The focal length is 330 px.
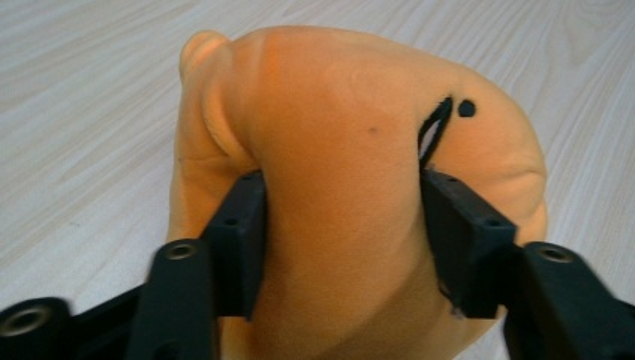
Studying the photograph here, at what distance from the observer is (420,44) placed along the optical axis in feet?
0.79

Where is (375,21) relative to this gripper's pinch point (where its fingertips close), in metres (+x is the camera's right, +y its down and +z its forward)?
(0.034, -0.128, 0.134)

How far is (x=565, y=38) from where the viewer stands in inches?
10.19

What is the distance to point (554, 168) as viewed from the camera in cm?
19.9

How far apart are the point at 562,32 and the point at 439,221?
27.6 centimetres

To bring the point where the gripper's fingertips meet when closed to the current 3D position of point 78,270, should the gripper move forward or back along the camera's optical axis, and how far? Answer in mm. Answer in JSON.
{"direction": "forward", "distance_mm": 36}

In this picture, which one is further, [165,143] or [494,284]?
[165,143]

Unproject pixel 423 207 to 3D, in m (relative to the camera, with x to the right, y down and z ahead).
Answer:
(0.031, 0.008, 0.095)

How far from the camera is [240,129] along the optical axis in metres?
0.10

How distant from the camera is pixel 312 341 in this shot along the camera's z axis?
8.8 cm

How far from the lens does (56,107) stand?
189 mm

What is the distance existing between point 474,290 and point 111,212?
16.6 centimetres

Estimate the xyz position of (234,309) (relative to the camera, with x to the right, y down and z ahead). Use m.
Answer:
(-0.018, 0.029, 0.072)

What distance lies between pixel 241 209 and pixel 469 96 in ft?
0.28

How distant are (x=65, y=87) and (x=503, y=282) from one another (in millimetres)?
243

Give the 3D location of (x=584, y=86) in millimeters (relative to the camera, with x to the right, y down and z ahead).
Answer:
(195, -69, 235)

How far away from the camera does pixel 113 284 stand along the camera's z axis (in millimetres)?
148

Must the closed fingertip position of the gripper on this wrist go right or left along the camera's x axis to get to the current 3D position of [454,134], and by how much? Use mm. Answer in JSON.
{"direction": "right", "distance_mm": 36}

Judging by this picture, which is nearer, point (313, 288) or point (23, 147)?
point (313, 288)

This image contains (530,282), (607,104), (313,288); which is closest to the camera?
(530,282)

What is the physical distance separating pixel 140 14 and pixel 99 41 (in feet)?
0.12

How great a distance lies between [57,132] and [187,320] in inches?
7.45

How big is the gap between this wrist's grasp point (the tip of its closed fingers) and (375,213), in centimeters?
2.5

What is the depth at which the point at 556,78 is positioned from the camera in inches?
9.29

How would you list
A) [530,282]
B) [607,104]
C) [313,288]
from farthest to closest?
[607,104] → [313,288] → [530,282]

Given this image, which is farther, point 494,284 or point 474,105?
point 474,105

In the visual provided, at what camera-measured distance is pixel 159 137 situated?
185 millimetres
